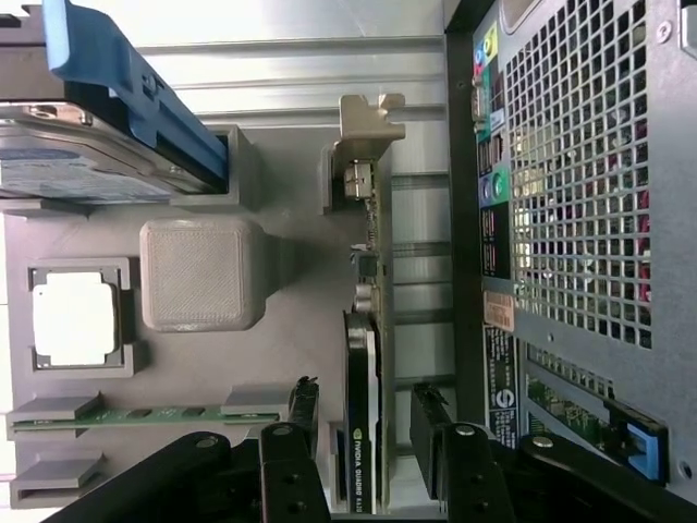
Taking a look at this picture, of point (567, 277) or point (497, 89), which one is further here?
point (497, 89)

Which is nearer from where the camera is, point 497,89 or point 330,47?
point 497,89

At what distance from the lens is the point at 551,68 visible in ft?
0.510

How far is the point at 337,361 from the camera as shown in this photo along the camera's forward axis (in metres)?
0.249

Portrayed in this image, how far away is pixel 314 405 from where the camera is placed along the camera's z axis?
0.129 metres

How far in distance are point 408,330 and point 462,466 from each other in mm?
168

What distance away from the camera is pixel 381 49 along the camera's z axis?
0.816 feet

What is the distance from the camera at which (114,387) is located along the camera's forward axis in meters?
0.243

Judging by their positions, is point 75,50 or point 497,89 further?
point 497,89

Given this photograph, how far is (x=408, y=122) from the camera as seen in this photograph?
9.86 inches

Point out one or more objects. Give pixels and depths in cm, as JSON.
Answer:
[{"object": "gpu", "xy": [359, 372], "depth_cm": 17.1}]

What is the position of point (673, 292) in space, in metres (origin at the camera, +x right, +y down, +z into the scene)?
(0.079, 0.006, 0.103)

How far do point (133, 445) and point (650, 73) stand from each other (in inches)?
11.25

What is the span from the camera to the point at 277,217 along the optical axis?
24.5cm

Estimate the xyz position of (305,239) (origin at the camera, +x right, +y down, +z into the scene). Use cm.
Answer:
(-2.4, -1.6, 24.6)

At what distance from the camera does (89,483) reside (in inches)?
9.11

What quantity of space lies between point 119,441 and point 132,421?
0.036 metres

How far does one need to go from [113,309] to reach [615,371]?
22.8 cm
